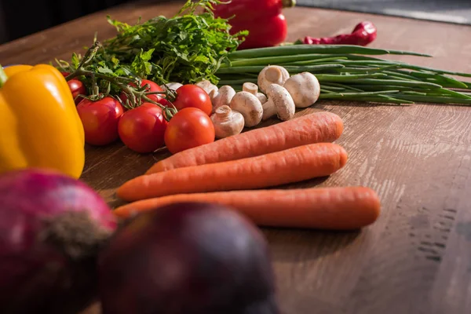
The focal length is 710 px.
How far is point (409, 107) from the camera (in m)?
0.66
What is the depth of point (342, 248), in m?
0.49
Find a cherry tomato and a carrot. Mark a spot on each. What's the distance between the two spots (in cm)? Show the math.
Cherry tomato: pixel (188, 129), depth ≈ 57.8 cm
Carrot: pixel (283, 206), depth ≈ 50.3 cm
Gap across the image ≈ 9.2 cm
Depth gap = 57.8 - 50.3 = 7.5 cm
Distance = √(gap across the image² + depth gap²) = √(9.2² + 7.5²) = 11.9 cm
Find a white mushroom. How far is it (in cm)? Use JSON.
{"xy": [279, 104], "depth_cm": 63.0}
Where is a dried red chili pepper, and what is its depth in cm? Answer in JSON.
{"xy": [352, 38], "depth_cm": 81.3}
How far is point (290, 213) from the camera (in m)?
0.50
